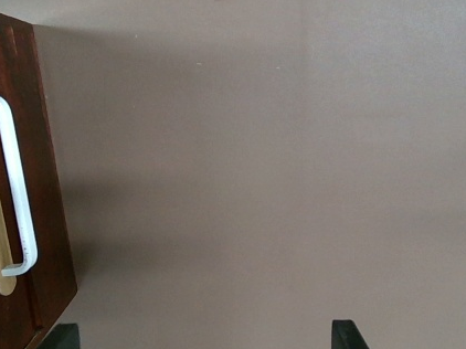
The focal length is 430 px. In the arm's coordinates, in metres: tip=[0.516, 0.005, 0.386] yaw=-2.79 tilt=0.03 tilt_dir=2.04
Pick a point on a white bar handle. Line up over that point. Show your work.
White bar handle: at (14, 180)
Going straight down, the gripper lands at: (222, 154)
Offset right in the image ≈ -0.185 m
Offset up in the image ≈ 0.003 m
Image right, in the arm's axes = (cos(yaw), sin(yaw)) = (cos(-2.79), sin(-2.79)) = (-0.939, -0.344)
Image up, in the arm's axes = (-sin(yaw), cos(yaw)) = (0.344, -0.939)
Move = offset right × image right + offset up × image up = -0.185 × (-0.939, -0.344) + 0.003 × (0.344, -0.939) = (0.175, 0.061) m
New position = tip + move = (0.516, 0.005) + (0.175, 0.061) = (0.691, 0.066) m
Length of the move = √(0.175² + 0.061²) = 0.185 m
Lined up to begin with (within 0.02 m)? 0.185 ≥ 0.02, so no
